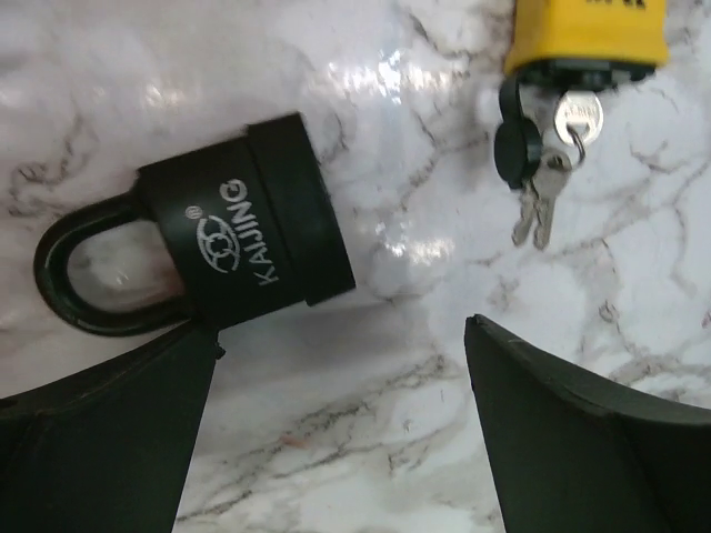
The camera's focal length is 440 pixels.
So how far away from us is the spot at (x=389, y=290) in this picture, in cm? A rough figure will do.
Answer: 17cm.
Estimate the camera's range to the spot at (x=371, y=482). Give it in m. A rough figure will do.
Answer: 0.19m.
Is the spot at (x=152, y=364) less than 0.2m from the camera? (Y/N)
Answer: Y.
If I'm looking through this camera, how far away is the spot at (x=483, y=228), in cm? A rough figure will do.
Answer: 17cm.
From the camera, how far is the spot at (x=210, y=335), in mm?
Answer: 143mm.
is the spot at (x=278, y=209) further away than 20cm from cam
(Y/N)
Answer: N.
